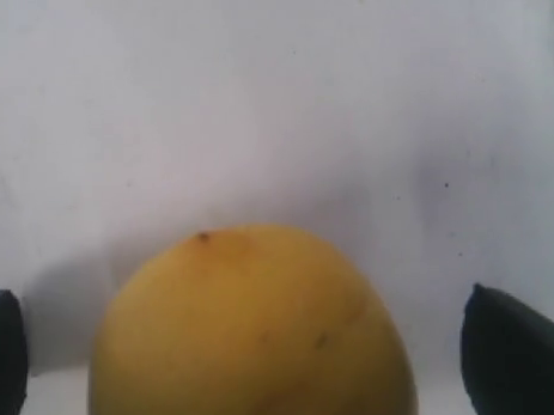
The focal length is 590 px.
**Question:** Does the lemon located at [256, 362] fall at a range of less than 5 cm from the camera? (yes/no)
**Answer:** No

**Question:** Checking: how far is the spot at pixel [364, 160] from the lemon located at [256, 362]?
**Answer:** Going straight from the spot at pixel [364, 160] to the lemon located at [256, 362] covers 7.6 cm.

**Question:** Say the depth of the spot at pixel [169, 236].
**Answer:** In this image, the depth of the spot at pixel [169, 236] is roughly 13.2 cm.

